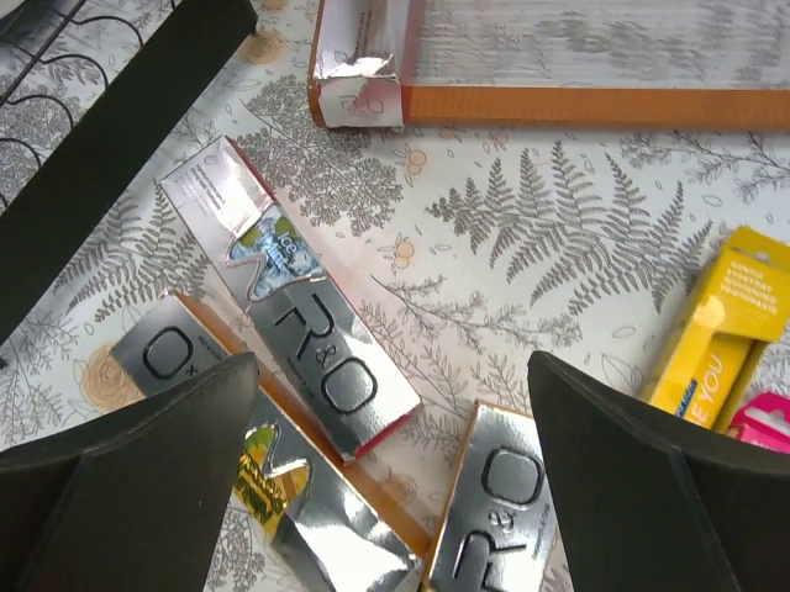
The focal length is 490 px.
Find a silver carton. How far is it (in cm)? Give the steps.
Pixel: (343, 375)
Endpoints: (253, 322), (324, 271)
Size in the image = √((324 − 253)² + (322 − 271)²) = 87 px
Physical size ≈ 4.4 cm
Distance = focal length × physical size ÷ size in the image = 490 × 4.4 ÷ 87 = 24.8 cm
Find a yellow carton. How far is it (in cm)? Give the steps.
Pixel: (736, 311)
Endpoints: (684, 306), (763, 349)
Size in the image = √((763 − 684)² + (349 − 306)²) = 90 px
Physical size ≈ 4.3 cm
Distance = focal length × physical size ÷ size in the image = 490 × 4.3 ÷ 90 = 23.4 cm
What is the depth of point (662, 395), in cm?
22.0
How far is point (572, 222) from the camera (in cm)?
27.7
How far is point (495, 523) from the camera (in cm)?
20.9
